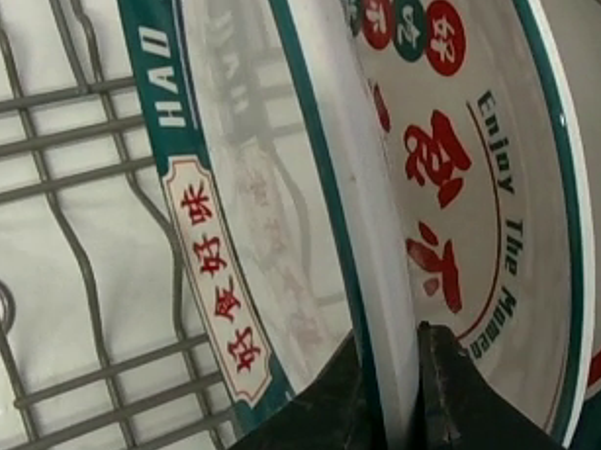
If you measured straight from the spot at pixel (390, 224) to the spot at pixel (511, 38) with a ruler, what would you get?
It comes to 6 centimeters.
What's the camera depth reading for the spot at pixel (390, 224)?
Its depth is about 10 centimeters.
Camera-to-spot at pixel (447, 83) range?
It's about 18 centimeters away.
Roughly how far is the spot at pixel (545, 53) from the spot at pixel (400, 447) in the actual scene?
The distance is about 7 centimeters.
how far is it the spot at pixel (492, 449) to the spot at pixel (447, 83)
It comes to 12 centimeters.
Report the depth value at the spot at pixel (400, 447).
11 centimeters.
